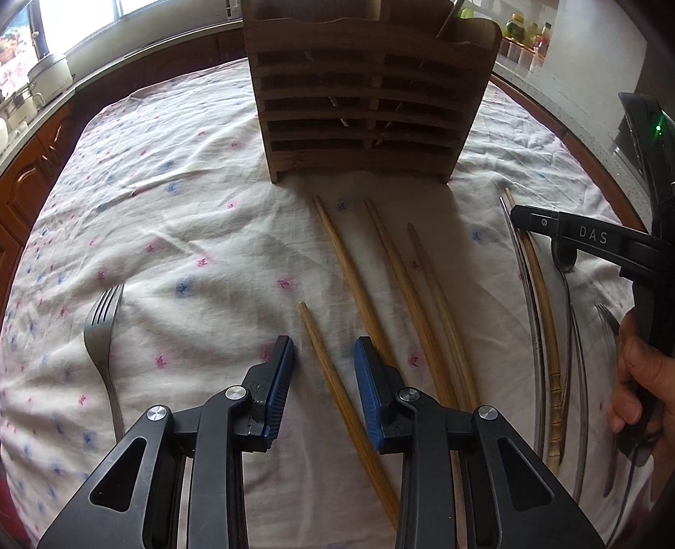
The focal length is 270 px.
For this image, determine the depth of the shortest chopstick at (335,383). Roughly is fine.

The camera is 12 centimeters from the shortest chopstick at (335,383).

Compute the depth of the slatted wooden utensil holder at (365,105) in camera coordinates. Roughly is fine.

It's 14 centimeters away.

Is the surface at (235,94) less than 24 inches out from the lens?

Yes.

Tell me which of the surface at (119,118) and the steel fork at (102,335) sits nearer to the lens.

The steel fork at (102,335), by the look of it.

